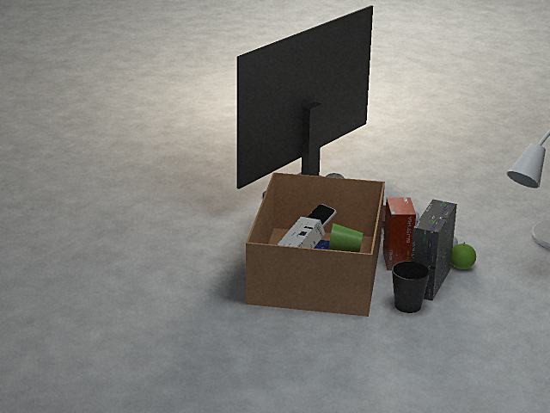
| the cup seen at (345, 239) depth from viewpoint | 2.68 m |
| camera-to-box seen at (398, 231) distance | 2.74 m |
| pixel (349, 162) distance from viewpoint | 3.39 m |
